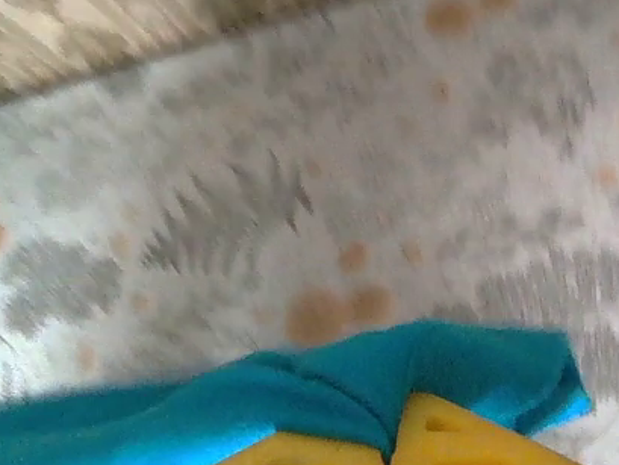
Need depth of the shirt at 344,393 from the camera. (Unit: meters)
0.084
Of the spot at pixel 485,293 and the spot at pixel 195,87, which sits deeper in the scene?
spot at pixel 195,87
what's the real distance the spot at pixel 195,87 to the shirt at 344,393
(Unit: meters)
0.496
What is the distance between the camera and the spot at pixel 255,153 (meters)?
0.500
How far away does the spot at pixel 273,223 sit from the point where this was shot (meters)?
0.476
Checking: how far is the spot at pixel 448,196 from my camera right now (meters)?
0.427
